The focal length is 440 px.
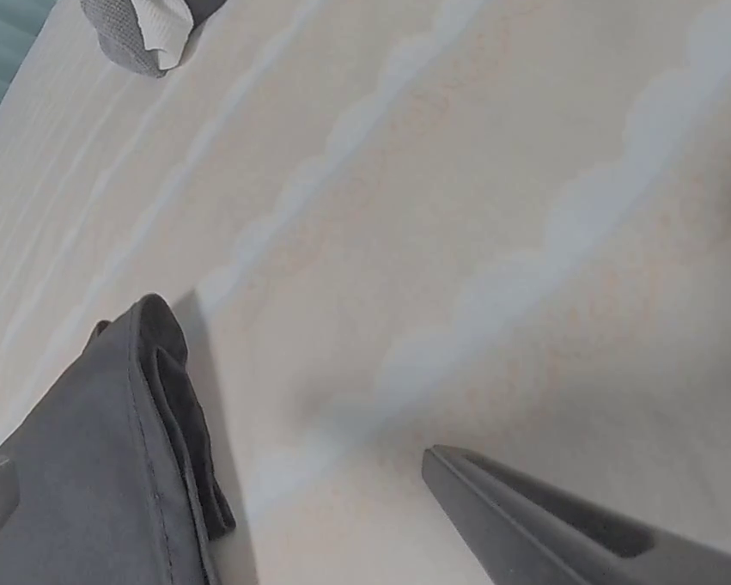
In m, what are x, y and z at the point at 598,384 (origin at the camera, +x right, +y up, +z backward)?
(0.050, -0.020, -0.097)

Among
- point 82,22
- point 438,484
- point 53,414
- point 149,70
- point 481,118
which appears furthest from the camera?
point 82,22

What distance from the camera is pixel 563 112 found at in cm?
11.3

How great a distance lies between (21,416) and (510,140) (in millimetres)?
335

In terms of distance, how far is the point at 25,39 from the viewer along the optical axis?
105.1 centimetres

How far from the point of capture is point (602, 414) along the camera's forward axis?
0.095 meters

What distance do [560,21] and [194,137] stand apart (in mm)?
172

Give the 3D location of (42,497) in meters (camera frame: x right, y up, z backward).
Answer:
(-0.142, -0.104, -0.164)

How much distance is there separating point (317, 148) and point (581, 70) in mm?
90

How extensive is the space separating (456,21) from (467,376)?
0.110 m

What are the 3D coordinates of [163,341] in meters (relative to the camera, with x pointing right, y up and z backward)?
(-0.076, -0.021, -0.161)

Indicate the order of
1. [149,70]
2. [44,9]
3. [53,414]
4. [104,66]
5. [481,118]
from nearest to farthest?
[481,118] < [53,414] < [149,70] < [104,66] < [44,9]

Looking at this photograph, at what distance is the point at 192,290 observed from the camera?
0.584 ft

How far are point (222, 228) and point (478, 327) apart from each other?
0.368 ft

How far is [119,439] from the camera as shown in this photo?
0.143m

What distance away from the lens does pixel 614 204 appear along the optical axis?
4.03 inches

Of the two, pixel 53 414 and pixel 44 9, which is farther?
pixel 44 9

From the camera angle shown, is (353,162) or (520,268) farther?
(353,162)

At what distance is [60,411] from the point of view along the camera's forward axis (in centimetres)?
16.8

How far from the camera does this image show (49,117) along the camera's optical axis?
1.399ft

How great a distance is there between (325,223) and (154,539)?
0.119m

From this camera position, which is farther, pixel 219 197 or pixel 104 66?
pixel 104 66

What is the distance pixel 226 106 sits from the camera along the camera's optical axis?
19.8 centimetres
